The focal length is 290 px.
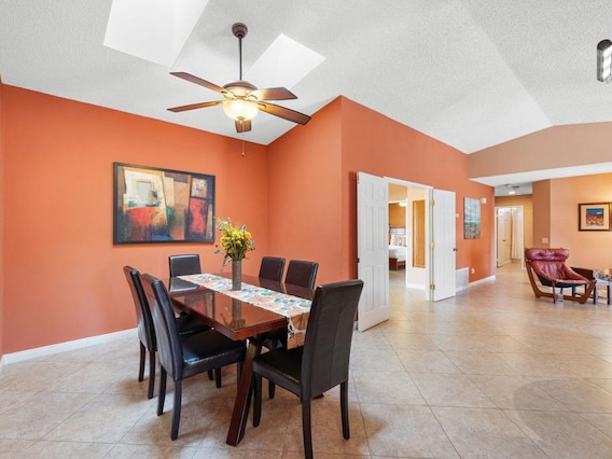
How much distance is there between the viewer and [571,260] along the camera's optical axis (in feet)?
20.9

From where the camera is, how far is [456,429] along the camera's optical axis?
6.20 ft

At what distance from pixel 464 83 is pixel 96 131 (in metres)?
4.42

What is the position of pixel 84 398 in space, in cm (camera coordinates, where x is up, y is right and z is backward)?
(-130, -171, -220)

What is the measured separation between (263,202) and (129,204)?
197 cm

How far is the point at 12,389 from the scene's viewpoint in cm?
231

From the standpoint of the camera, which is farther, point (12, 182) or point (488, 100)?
point (488, 100)

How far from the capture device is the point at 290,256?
4407 mm

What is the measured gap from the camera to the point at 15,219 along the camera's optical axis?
9.14 feet

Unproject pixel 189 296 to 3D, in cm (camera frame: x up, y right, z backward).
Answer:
(-53, -93, -227)

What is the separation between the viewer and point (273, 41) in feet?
8.47

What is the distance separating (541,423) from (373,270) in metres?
2.17

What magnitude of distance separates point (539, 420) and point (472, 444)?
61 centimetres

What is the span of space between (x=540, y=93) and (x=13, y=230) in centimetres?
649

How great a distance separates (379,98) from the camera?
374 cm

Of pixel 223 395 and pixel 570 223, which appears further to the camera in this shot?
pixel 570 223

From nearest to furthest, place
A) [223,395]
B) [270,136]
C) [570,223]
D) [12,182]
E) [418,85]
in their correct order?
[223,395] → [12,182] → [418,85] → [270,136] → [570,223]

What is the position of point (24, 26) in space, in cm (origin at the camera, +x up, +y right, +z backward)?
(156, -217, -219)

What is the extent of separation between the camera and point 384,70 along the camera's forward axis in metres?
3.19

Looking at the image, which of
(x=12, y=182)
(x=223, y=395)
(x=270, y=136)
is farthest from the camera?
(x=270, y=136)

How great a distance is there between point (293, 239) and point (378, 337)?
1.78 meters

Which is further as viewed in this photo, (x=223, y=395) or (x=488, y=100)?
(x=488, y=100)

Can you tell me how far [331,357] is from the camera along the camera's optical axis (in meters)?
1.66
